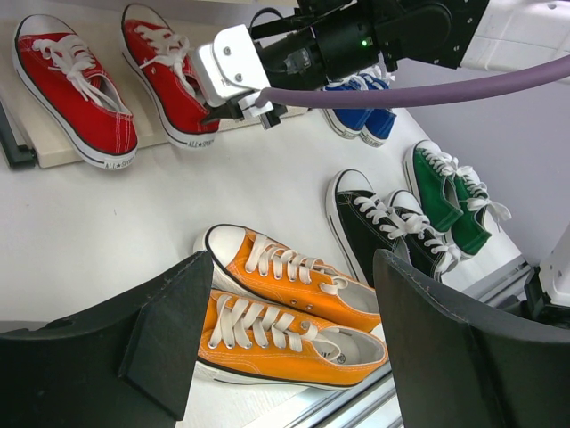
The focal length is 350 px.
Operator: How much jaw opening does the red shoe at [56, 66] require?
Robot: around 0.080 m
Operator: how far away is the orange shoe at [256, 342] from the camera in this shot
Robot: around 0.341 m
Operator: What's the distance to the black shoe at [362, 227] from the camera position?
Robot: around 0.514 m
